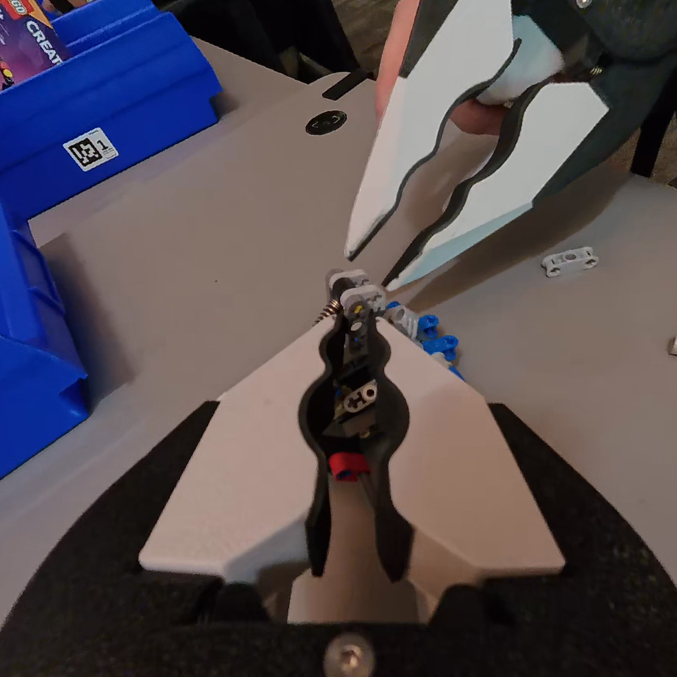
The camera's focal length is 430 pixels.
Q: What's the depth to the point at (x=104, y=95)?
A: 43.7 cm
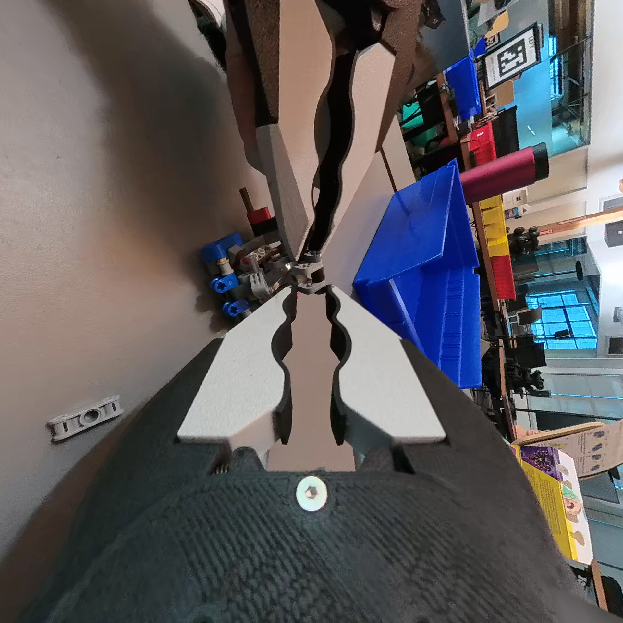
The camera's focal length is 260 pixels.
Q: What's the depth to the point at (x=370, y=35)?
A: 11.5 cm
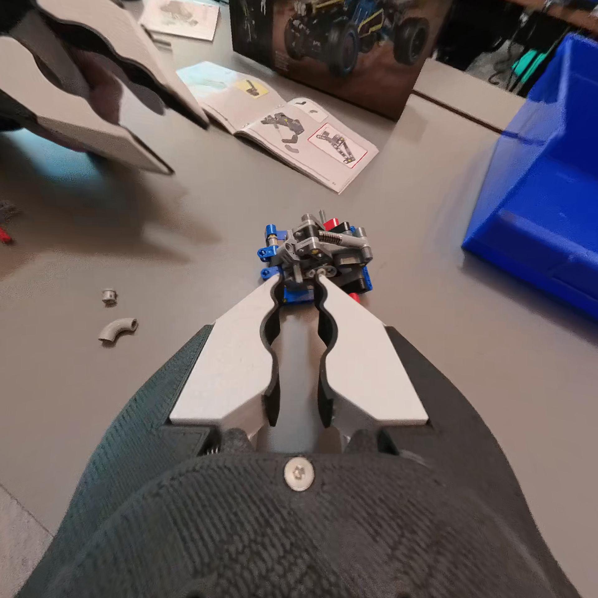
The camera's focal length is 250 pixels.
Q: What's the depth to the point at (x=127, y=328)?
A: 15.5 cm
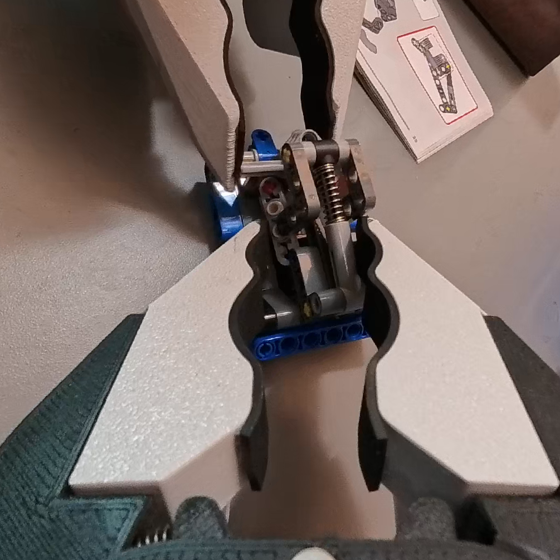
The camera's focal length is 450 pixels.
Q: What's the depth to the point at (x=52, y=373)?
A: 12.7 cm
